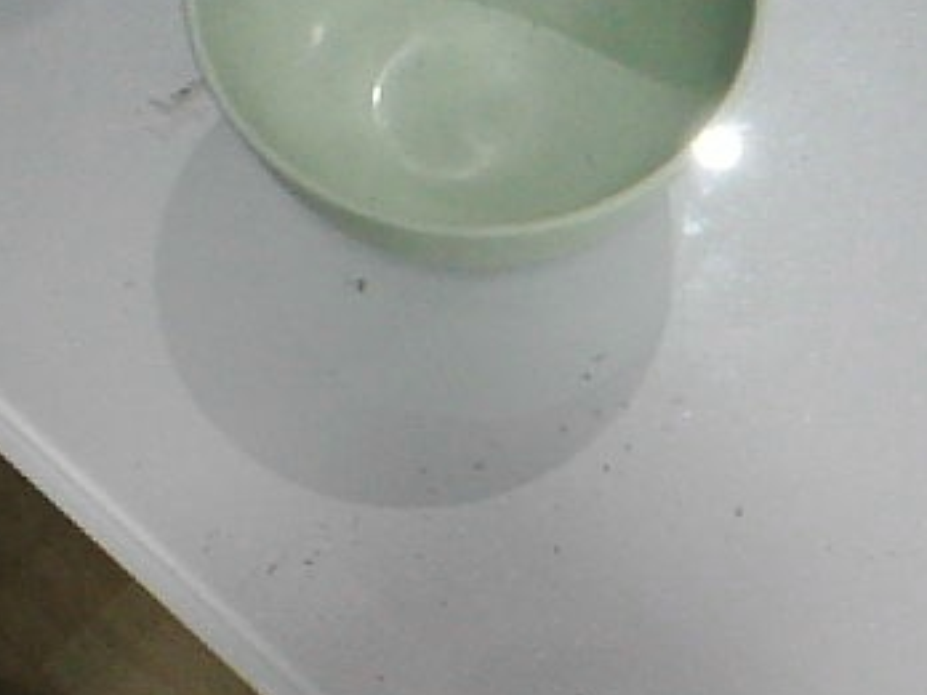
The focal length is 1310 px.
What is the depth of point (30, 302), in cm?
34.4
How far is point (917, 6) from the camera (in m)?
0.38
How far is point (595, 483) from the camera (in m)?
0.33
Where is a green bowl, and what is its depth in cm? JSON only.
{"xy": [475, 54], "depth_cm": 35.3}
